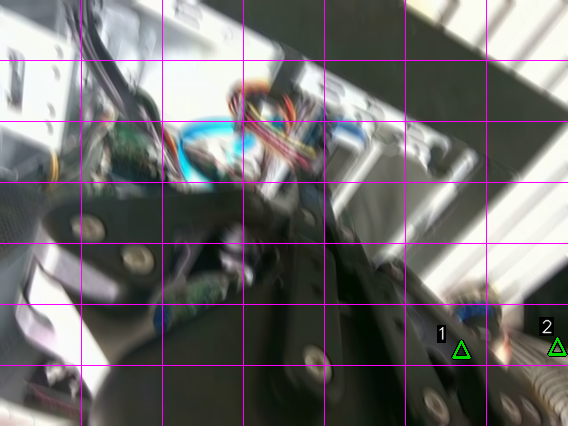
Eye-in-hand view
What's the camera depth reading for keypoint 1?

94 millimeters.

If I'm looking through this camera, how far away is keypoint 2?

656 millimeters.

